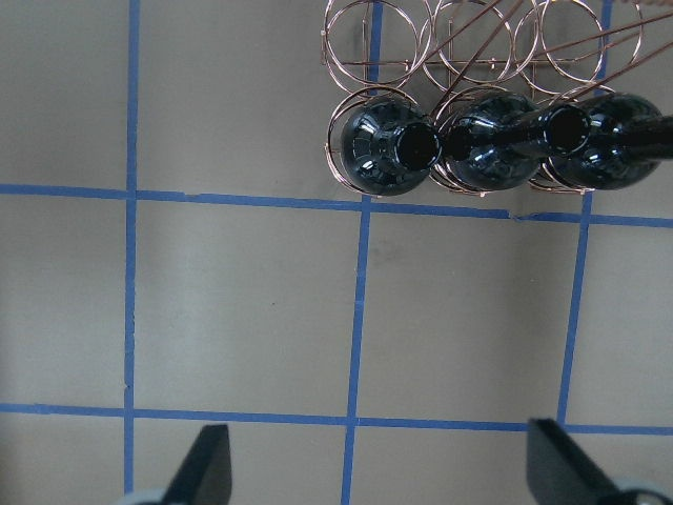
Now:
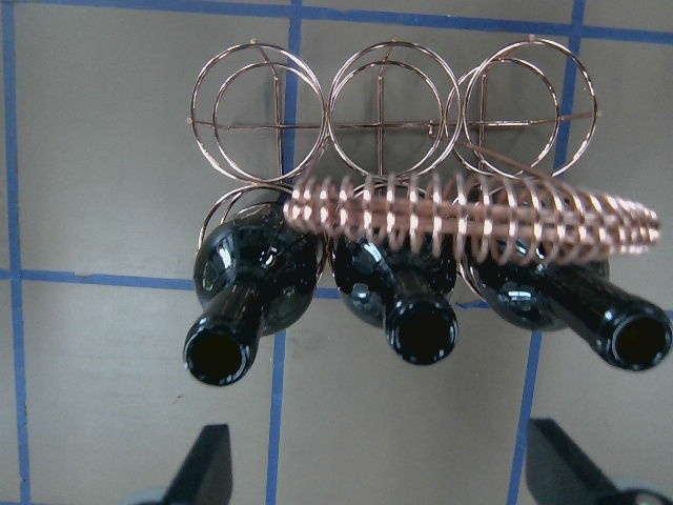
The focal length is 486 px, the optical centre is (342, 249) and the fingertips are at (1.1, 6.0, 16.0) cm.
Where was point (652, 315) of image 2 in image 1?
out of view
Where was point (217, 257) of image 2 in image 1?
[362, 131]
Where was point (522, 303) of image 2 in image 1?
[600, 163]
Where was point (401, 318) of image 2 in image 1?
[550, 123]
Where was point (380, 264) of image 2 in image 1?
[495, 126]
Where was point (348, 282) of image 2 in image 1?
[466, 149]
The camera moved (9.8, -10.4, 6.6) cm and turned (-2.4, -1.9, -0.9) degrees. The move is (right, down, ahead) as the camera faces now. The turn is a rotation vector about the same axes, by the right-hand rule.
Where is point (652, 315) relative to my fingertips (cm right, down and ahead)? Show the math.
Same point in image 1: out of view, so can't triangulate
Depth ≈ 18.5 cm
Right of the camera = (x - centre x) * depth / focal length = (652 - 342) * 18.5 / 486 = 11.8 cm
Down from the camera = (y - centre y) * depth / focal length = (315 - 249) * 18.5 / 486 = 2.5 cm
From the fingertips = (right, down, depth) - fingertips = (11.8, 2.5, 18.5) - (1.1, 6.0, 16.0) = (10.7, -3.5, 2.5) cm
Between the fingers? no
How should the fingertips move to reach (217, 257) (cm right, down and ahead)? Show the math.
Same point in image 1: (362, 131)
Lens distortion: small
Corrected for the turn = (362, 131) rotated by (2.4, 1.9, 0.9) degrees = (381, 109)
Parallax in x = 381 - 217 = 164 px
Pixels from centre = 381 - 342 = 39 px
Depth = (focal length * move right - pixels from centre * move ahead) / parallax = (486 * 9.8 - 39 * 6.6) / 164 = (4762.8 - 257.4) / 164 = 4505.4 / 164 = 27.5 cm
Right of the camera = (x - centre x) * depth / focal length = (217 - 342) * 27.5 / 486 = -7.1 cm
Down from the camera = (y - centre y) * depth / focal length = (257 - 249) * 27.5 / 486 = 0.5 cm
From the fingertips = (right, down, depth) - fingertips = (-7.1, 0.5, 27.5) - (1.1, 6.0, 16.0) = (-8.2, -5.5, 11.5) cm
Between the fingers? no
